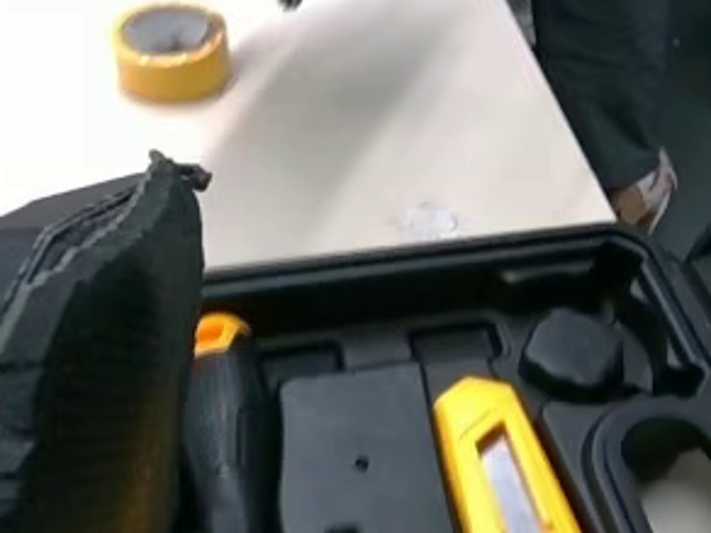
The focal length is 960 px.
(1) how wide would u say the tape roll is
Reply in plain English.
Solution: Approximately 4.7 cm.
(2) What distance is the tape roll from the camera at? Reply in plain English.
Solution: Around 41.3 cm.
